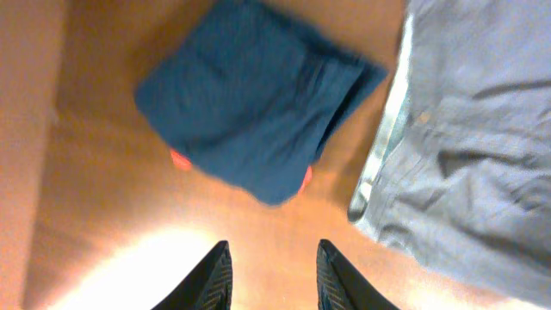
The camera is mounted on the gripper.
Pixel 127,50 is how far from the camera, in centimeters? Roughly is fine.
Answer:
48 cm.
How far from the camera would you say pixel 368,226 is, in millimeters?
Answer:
It's about 414 mm away.
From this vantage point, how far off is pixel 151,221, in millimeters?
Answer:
I'd say 477 mm.
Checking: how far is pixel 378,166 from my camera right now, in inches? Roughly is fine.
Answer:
About 16 in from the camera.
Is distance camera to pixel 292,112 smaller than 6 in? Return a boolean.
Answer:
false
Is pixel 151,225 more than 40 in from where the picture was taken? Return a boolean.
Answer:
false
